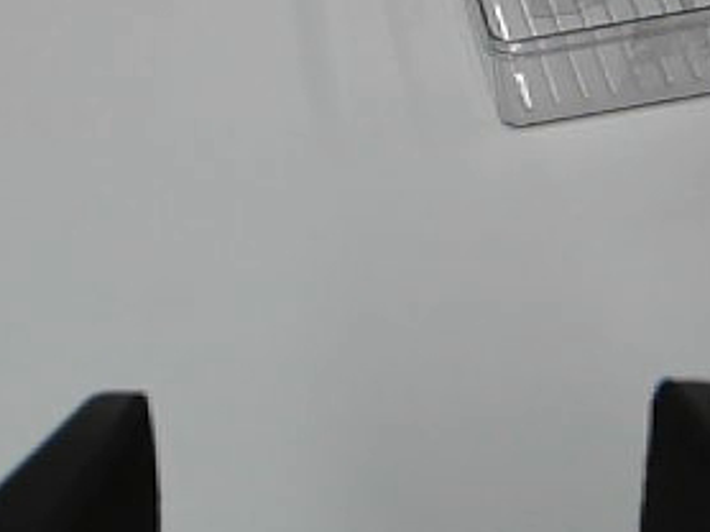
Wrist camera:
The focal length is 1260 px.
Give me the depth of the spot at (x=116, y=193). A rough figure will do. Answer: The spot at (x=116, y=193) sits about 18 in away.
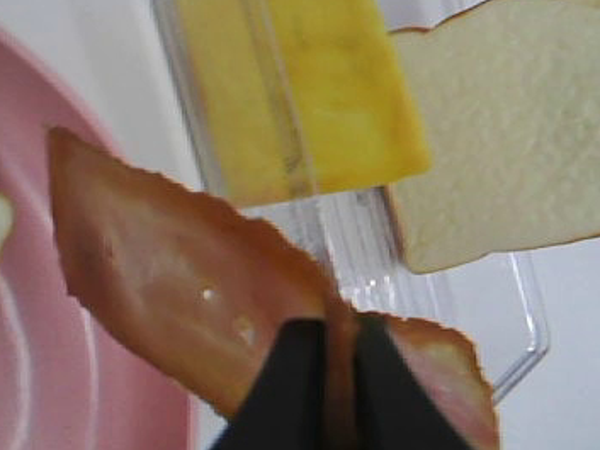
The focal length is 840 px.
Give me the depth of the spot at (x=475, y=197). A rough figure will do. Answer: The spot at (x=475, y=197) sits about 14 in away.
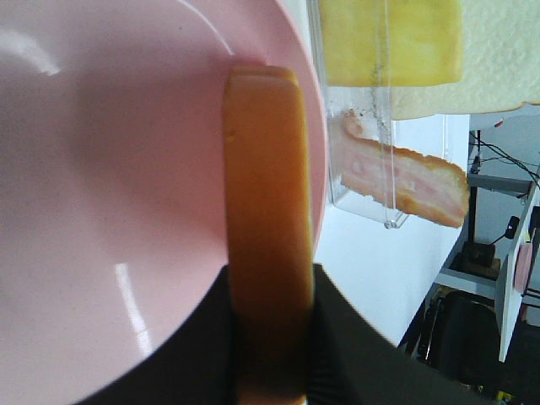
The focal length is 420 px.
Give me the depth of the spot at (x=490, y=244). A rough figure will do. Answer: The spot at (x=490, y=244) sits about 137 in away.
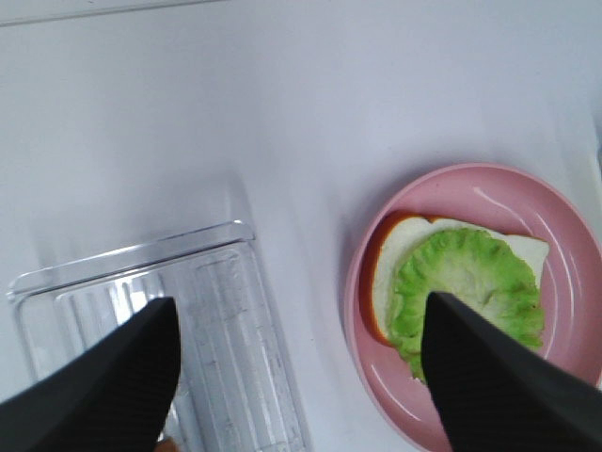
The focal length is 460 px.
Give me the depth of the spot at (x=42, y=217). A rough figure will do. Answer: The spot at (x=42, y=217) sits about 12 in away.
